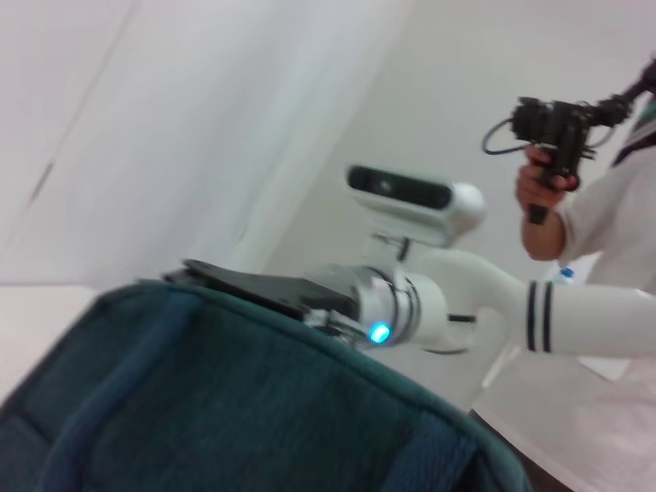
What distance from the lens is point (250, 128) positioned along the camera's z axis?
107.1cm

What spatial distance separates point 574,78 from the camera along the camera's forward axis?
1.569m

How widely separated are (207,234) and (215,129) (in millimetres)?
275

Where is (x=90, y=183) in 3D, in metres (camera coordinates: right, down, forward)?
(-0.265, -0.075, 0.722)

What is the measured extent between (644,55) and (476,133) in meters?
0.432

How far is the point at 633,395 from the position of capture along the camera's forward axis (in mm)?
908

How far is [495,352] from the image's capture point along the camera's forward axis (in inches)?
69.12

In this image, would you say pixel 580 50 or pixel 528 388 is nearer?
pixel 528 388

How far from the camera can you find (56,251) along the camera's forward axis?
28.89 inches

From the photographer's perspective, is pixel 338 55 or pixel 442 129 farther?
pixel 442 129

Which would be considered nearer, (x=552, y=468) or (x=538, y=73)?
(x=552, y=468)

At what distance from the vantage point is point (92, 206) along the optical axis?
0.750 meters

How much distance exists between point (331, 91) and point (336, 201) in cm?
40.8

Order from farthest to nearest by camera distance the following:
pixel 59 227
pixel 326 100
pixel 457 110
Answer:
1. pixel 457 110
2. pixel 326 100
3. pixel 59 227

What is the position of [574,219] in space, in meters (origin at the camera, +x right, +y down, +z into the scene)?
(0.405, -0.047, 1.008)

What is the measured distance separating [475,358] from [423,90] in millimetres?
744

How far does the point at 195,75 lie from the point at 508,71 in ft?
3.426

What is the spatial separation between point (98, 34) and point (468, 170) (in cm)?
120.1

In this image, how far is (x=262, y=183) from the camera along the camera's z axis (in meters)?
1.303

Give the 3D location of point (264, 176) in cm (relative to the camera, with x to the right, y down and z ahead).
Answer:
(-11.7, -15.1, 129.1)

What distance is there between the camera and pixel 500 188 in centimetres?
163.3

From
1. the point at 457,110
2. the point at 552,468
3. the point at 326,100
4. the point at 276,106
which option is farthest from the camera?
the point at 457,110

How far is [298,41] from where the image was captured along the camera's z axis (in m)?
1.051
